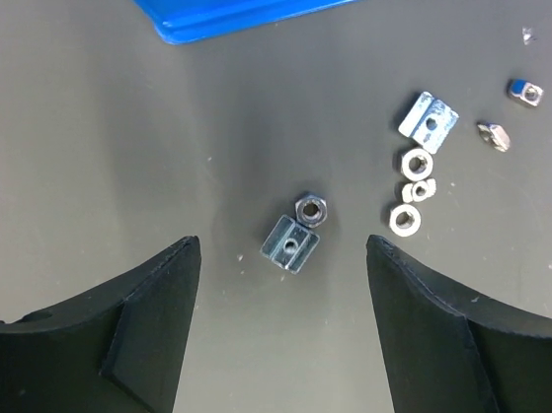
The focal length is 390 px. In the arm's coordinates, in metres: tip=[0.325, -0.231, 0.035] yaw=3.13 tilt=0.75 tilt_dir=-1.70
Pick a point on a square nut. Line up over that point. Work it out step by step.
Square nut: pixel (291, 245)
Going straight down, the gripper lands at: (278, 236)
Error right in the picture ≈ 0.006 m
Error up in the picture ≈ -0.005 m
Picture right, in the arm's axes = (cos(yaw), sin(yaw)) = (cos(3.13), sin(3.13)) = (-1.000, 0.012)
Picture up, in the arm's axes = (-sin(yaw), cos(yaw)) = (-0.012, -1.000)
Move = error right × picture right + error up × picture up = 0.006 × (-1.000, 0.012) + (-0.005) × (-0.012, -1.000) = (-0.006, 0.005) m
New position = tip + move = (0.325, -0.231) + (-0.006, 0.005) = (0.319, -0.226) m
Length of the move = √((-0.006)² + 0.005²) = 0.008 m
Lined up already (within 0.02 m)? 0.008 < 0.02, so yes
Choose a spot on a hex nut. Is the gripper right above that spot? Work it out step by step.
Hex nut: pixel (309, 208)
Going straight down, the gripper lands at: (278, 236)
Error right in the picture ≈ 0.014 m
Error up in the picture ≈ 0.011 m
Picture right, in the arm's axes = (cos(yaw), sin(yaw)) = (cos(3.13), sin(3.13)) = (-1.000, 0.012)
Picture up, in the arm's axes = (-sin(yaw), cos(yaw)) = (-0.012, -1.000)
Move = error right × picture right + error up × picture up = 0.014 × (-1.000, 0.012) + 0.011 × (-0.012, -1.000) = (-0.014, -0.011) m
New position = tip + move = (0.325, -0.231) + (-0.014, -0.011) = (0.311, -0.242) m
Length of the move = √((-0.014)² + (-0.011)²) = 0.018 m
Lined up (within 0.02 m)? 0.018 < 0.02, so yes
